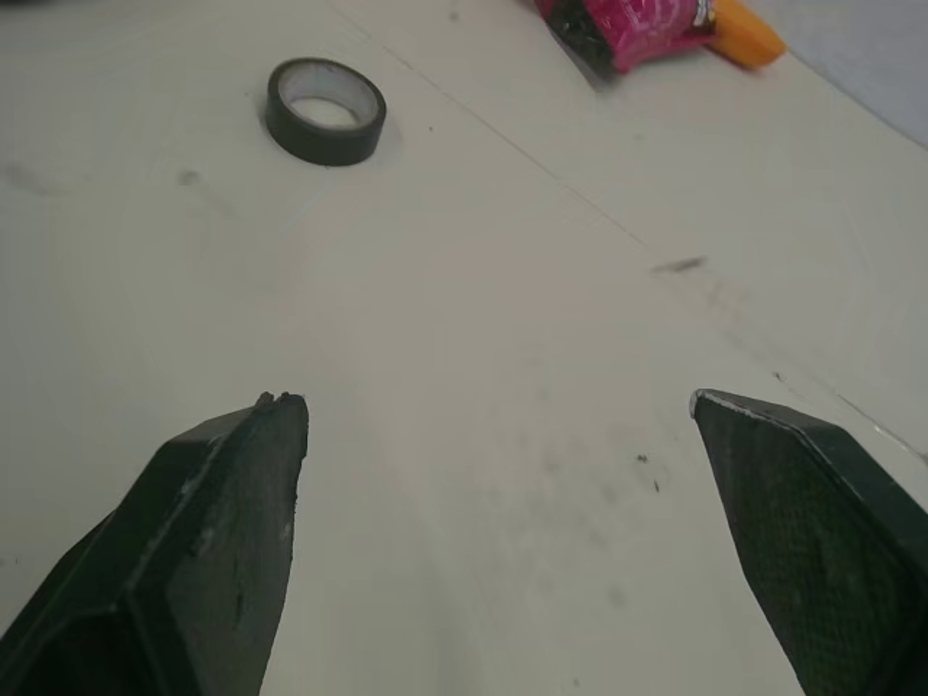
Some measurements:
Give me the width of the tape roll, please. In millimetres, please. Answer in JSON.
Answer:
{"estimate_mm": 48}
